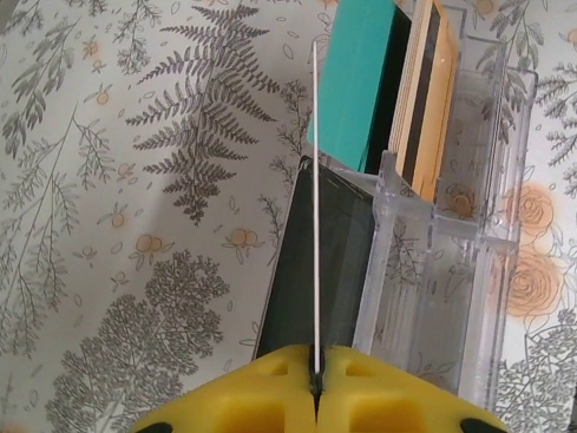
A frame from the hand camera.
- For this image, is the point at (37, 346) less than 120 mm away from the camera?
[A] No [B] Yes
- A
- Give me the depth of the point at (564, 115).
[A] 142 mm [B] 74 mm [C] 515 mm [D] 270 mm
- D
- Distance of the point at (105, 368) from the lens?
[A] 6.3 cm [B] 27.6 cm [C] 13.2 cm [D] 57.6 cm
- B
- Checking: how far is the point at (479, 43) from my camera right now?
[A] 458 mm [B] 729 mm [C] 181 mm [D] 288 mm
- D
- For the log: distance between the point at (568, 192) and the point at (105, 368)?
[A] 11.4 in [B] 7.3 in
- A
